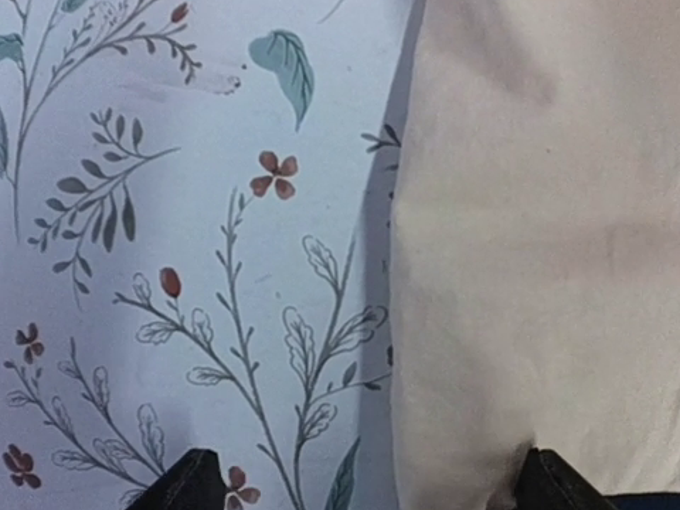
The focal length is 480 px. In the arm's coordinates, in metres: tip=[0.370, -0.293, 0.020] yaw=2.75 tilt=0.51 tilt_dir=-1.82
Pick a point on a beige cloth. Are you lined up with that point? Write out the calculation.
Beige cloth: pixel (608, 281)
Going straight down, the gripper lands at: (376, 448)
Offset right in the image: about 0.052 m
Offset up in the image: about 0.041 m
Image right, in the arm's axes = (cos(yaw), sin(yaw)) = (cos(2.75), sin(2.75)) = (-0.924, 0.382)
Image up, in the arm's axes = (-sin(yaw), cos(yaw)) = (-0.382, -0.924)
Move = offset right * image right + offset up * image up = 0.052 * (-0.924, 0.382) + 0.041 * (-0.382, -0.924) = (-0.064, -0.018) m
Goal = tip + move = (0.370, -0.293) + (-0.064, -0.018) = (0.306, -0.311) m
Distance to move = sqrt((-0.064)^2 + (-0.018)^2) = 0.066 m
Lined up (within 0.02 m)? 0.066 >= 0.02, so no
